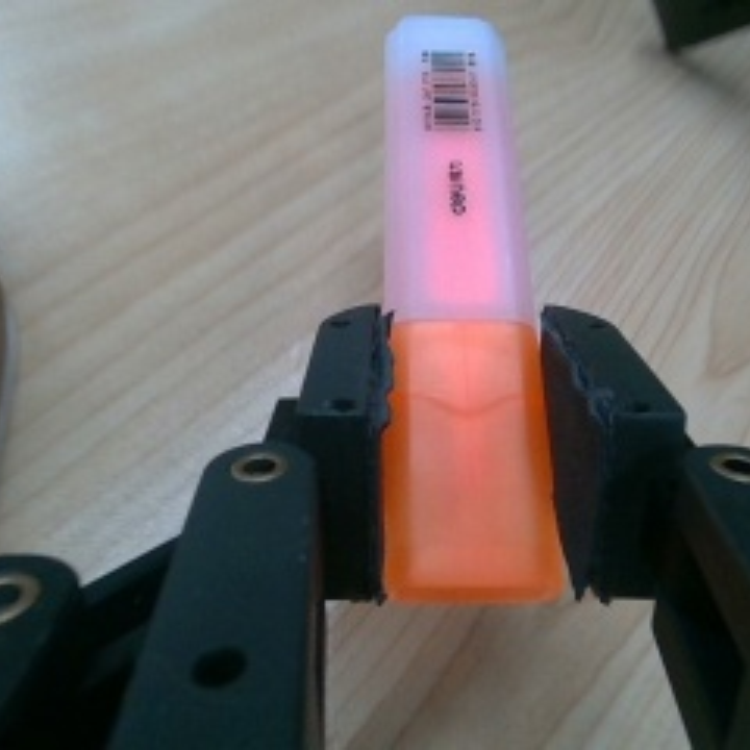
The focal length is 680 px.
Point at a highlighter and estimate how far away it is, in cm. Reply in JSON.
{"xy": [467, 460], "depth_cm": 8.4}
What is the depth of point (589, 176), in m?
0.196
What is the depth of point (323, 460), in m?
0.077
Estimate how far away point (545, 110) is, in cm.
21.2
